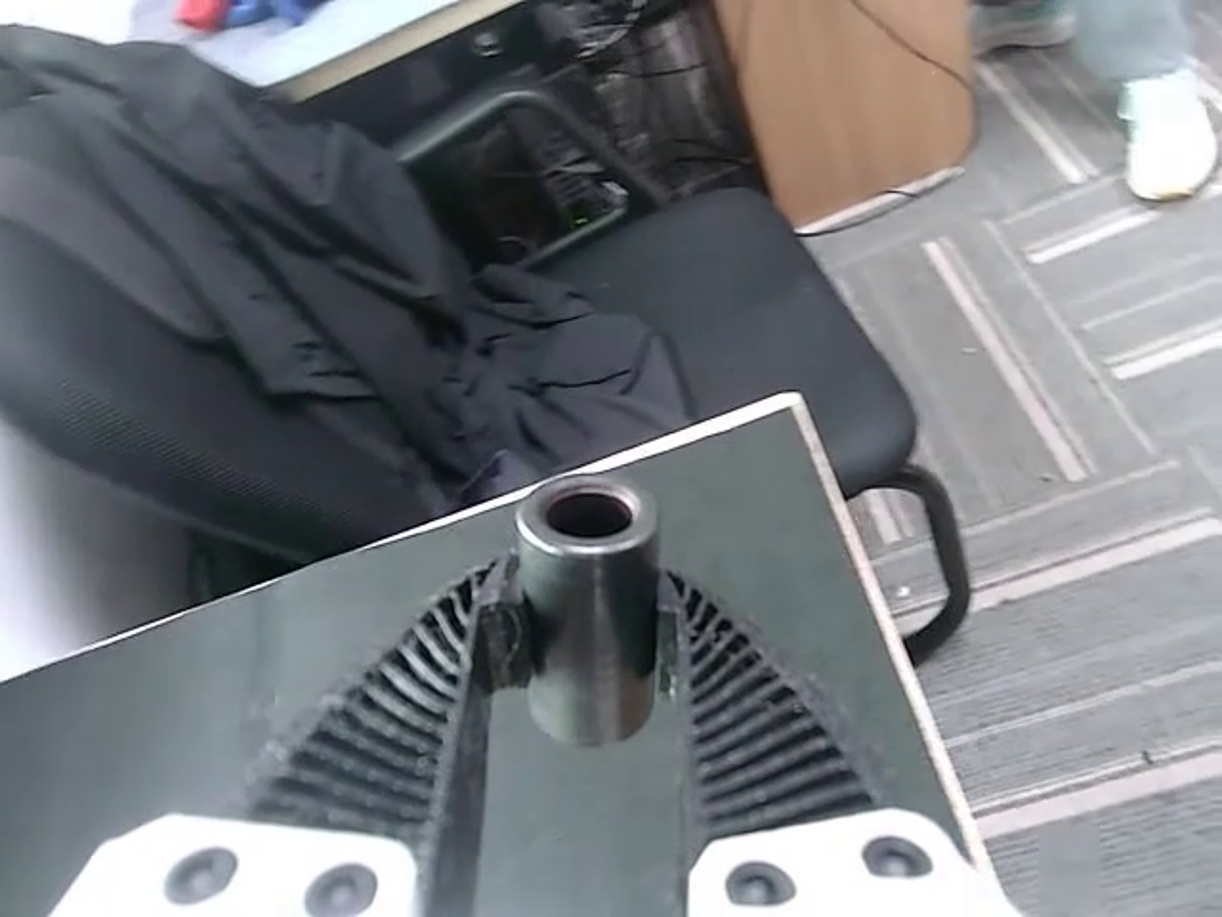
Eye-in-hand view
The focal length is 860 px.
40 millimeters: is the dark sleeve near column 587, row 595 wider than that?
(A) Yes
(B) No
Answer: (B) No
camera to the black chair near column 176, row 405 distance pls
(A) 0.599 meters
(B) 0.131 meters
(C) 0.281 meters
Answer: (A) 0.599 meters
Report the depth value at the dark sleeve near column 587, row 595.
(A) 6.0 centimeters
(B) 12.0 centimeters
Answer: (B) 12.0 centimeters
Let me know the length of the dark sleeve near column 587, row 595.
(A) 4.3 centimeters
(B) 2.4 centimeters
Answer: (A) 4.3 centimeters
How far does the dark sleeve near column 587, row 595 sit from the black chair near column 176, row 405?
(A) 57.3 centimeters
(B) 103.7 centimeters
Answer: (A) 57.3 centimeters
